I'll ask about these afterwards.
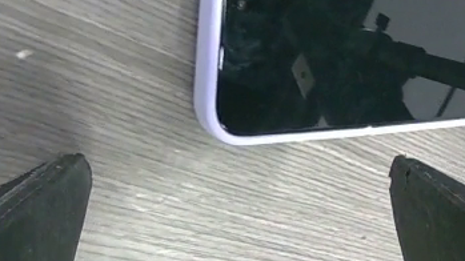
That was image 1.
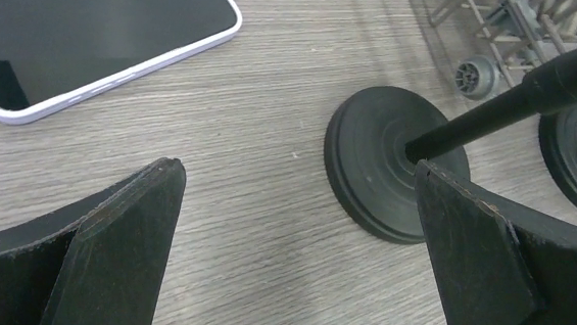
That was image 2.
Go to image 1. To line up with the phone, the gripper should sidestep right.
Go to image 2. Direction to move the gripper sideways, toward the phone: left.
